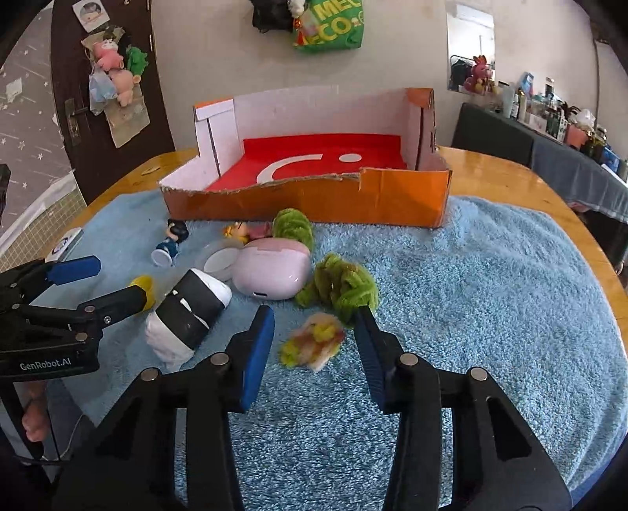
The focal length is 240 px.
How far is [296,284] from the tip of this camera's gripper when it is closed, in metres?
0.024

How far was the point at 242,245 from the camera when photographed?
7.55 inches

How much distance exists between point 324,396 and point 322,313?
0.157ft

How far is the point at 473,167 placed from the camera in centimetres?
32.0

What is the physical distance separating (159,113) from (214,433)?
1.809 metres

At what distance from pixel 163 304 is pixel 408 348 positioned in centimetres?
14.2

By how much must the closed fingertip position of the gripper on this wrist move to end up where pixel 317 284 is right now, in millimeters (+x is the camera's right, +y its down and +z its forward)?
(2, -17, 10)

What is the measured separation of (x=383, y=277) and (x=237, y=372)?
4.56 inches

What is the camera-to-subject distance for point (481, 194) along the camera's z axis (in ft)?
0.814

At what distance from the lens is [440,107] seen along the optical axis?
39.64 inches

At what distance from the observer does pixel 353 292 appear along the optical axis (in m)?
0.124

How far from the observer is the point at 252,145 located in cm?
37.1

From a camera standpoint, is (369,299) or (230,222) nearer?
(369,299)

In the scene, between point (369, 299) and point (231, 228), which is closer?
point (369, 299)

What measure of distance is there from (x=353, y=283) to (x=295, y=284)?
0.036 meters

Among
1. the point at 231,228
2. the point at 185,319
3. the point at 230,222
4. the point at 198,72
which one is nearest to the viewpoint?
the point at 185,319

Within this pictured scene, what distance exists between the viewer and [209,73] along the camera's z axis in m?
1.073

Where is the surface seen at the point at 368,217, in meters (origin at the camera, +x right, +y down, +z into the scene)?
(0.047, -0.028, 0.197)

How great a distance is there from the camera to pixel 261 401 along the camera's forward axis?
4.04 inches

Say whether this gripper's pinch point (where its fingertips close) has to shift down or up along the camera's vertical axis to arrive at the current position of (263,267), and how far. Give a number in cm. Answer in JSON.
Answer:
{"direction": "up", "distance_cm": 2.7}

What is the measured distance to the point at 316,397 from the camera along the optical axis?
103 mm

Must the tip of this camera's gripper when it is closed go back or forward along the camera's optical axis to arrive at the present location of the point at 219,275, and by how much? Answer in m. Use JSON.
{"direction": "forward", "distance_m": 0.042}

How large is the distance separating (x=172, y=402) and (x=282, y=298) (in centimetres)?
9.3

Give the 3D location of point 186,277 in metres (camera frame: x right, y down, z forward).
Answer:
(-0.078, 0.017, 0.135)

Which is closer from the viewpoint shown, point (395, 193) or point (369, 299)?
point (369, 299)

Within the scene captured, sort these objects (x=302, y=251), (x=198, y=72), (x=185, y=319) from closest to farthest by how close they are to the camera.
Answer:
(x=185, y=319) < (x=302, y=251) < (x=198, y=72)

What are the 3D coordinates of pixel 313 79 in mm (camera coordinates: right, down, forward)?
(7, -907, 1052)
